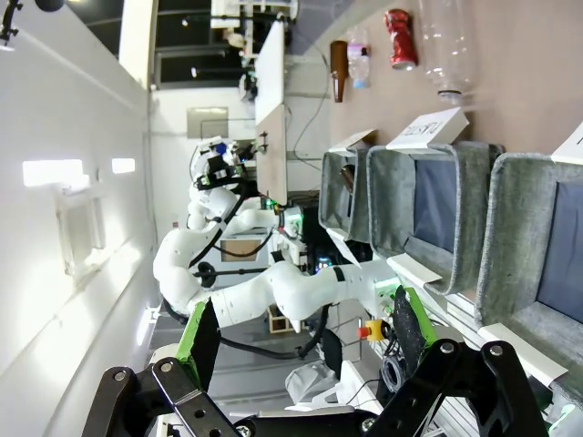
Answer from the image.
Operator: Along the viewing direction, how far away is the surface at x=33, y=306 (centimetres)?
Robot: Somewhere near 171 centimetres.
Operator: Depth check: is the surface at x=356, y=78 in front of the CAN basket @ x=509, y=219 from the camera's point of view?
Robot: nope
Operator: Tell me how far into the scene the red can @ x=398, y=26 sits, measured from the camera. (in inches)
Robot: Roughly 23 inches.
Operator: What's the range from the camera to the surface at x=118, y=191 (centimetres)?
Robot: It's about 379 centimetres away.
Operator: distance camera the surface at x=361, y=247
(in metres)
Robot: Its depth is about 0.87 metres.
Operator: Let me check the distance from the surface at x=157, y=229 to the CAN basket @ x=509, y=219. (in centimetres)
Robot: My estimate is 612 centimetres.
